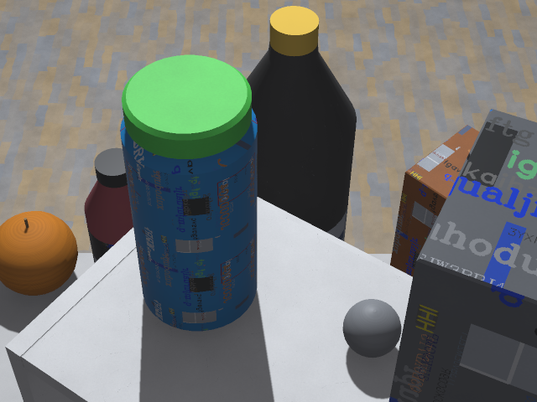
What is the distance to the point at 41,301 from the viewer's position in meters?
0.817

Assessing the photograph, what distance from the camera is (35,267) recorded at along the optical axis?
30.61 inches

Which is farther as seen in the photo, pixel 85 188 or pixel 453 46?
pixel 453 46

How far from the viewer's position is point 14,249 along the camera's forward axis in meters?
0.777

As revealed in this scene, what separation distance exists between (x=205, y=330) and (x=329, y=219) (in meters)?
0.192

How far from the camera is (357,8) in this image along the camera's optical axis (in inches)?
85.42

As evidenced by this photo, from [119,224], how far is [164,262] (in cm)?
27.7

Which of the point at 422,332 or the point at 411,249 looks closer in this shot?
the point at 422,332

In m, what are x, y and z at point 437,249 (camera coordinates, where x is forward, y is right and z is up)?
(0.273, 0.049, -0.014)

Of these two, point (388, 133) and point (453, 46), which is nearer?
point (388, 133)

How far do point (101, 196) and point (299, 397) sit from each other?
0.305m

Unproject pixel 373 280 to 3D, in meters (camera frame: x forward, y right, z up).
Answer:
(0.524, 0.058, -0.044)

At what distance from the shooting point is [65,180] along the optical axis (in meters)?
1.784

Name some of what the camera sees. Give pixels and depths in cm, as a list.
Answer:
- ball (372, 328): 46.9 cm

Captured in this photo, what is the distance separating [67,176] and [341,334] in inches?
53.67

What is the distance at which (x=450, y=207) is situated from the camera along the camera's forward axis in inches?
11.20

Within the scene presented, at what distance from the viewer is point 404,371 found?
0.310 metres

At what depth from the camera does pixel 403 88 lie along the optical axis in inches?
77.87
